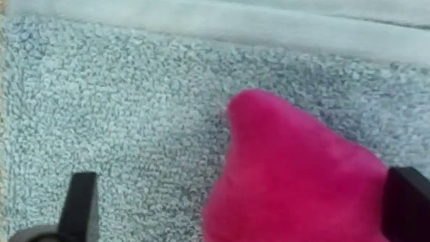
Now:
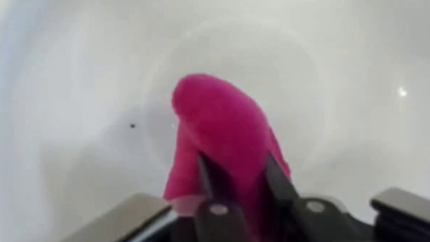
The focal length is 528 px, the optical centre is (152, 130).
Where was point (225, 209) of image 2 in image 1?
on the gripper
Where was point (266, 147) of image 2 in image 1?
moved
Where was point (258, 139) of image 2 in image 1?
moved
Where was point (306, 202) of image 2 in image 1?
on the gripper
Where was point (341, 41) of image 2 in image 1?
out of view
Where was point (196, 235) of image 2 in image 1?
on the gripper
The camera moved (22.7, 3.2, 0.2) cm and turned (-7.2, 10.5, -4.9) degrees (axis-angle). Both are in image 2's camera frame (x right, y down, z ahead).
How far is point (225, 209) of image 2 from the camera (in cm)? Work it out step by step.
Match in image 1: it moves with the camera, so can't triangulate
Depth by eye ≈ 13.1 cm
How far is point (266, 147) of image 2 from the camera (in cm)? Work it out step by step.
Match in image 1: it moved, so can't triangulate
Depth by eye ≈ 16.4 cm
